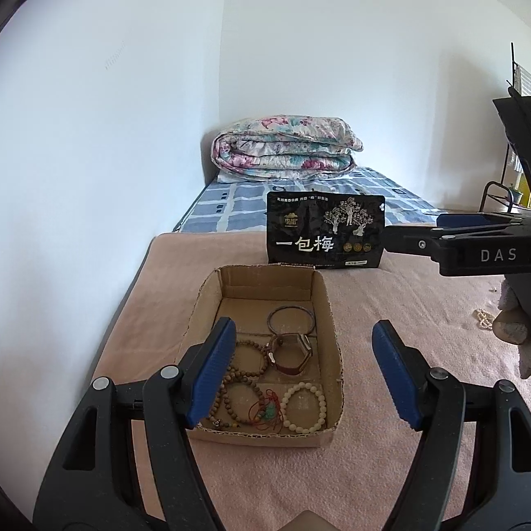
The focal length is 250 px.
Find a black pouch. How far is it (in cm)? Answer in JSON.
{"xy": [325, 230], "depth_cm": 48.2}
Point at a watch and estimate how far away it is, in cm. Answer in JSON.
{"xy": [291, 353], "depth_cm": 31.5}
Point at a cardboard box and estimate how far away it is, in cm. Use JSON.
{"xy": [330, 348], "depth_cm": 27.9}
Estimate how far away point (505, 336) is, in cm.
13.1
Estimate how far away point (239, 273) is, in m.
0.391
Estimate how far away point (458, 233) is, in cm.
12.2
